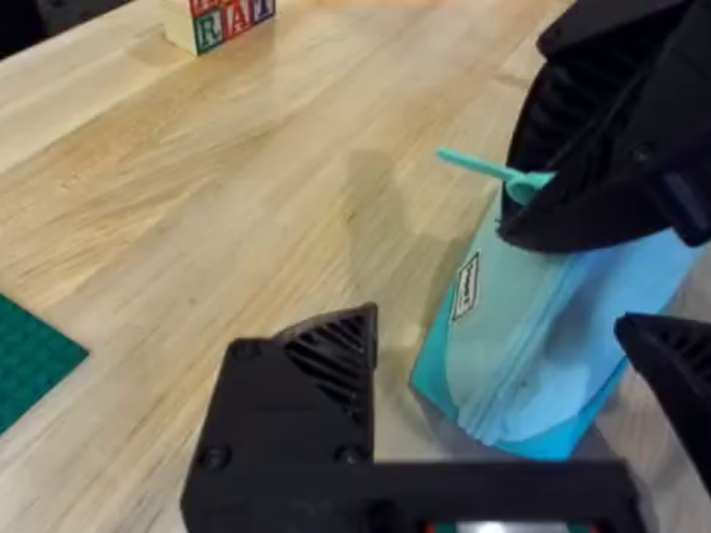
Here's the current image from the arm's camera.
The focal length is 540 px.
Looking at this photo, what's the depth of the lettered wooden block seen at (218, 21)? around 399 mm
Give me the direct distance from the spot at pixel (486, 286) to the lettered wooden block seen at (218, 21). around 301 mm
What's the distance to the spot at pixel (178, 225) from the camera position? around 300 mm
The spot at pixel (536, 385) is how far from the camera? around 201 mm
